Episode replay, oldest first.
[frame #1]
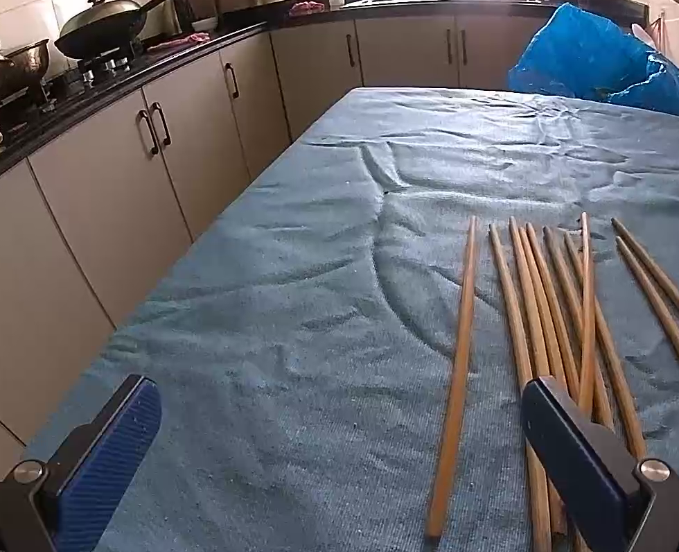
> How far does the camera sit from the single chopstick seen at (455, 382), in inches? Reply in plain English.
Maybe 8.2 inches.
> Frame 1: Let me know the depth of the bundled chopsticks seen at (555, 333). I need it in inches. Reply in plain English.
Close to 8.8 inches.
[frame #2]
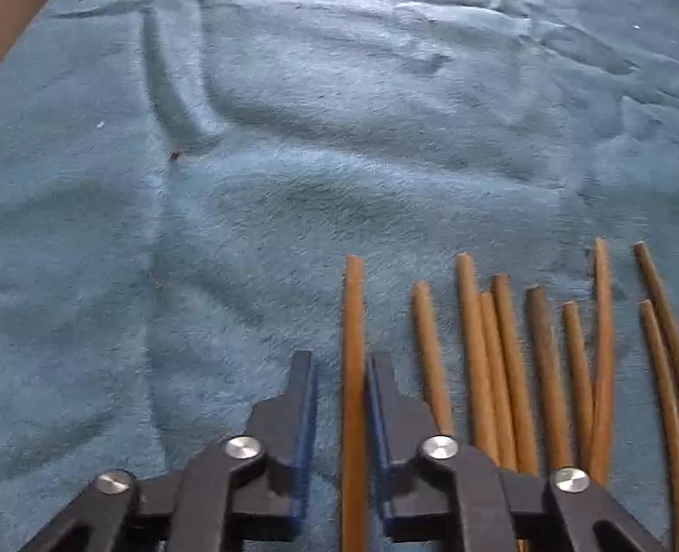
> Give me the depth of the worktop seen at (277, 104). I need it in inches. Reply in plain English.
Looks like 6.4 inches.
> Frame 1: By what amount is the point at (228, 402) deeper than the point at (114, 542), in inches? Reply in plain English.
The gap is 2.5 inches.
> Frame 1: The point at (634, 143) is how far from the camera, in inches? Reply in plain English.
Roughly 15.9 inches from the viewpoint.
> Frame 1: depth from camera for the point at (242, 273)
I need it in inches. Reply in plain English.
11.9 inches.
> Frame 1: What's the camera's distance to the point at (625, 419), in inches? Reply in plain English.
6.7 inches or so.
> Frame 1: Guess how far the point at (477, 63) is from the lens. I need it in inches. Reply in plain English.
The point at (477, 63) sits about 52.3 inches away.
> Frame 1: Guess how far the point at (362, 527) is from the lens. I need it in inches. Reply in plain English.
I'd say 6.3 inches.
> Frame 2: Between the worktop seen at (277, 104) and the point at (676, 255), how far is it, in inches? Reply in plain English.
Around 7.9 inches.
